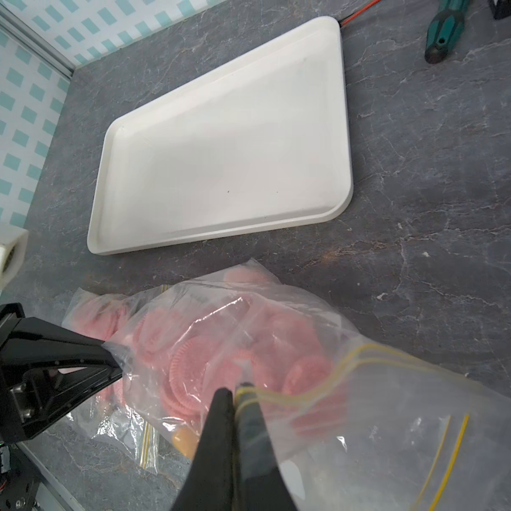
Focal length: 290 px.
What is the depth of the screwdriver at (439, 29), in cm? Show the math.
Physical size ≈ 3.1 cm
Endpoints: (428, 27), (460, 34)
Size in the image = √((460 - 428)² + (34 - 27)²) = 33 px
Distance from the camera = focal length · physical size / size in the image = 290 · 3.1 / 33 = 27.2 cm
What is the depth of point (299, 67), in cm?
35.1
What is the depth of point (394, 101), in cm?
28.3
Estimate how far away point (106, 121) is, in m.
0.57
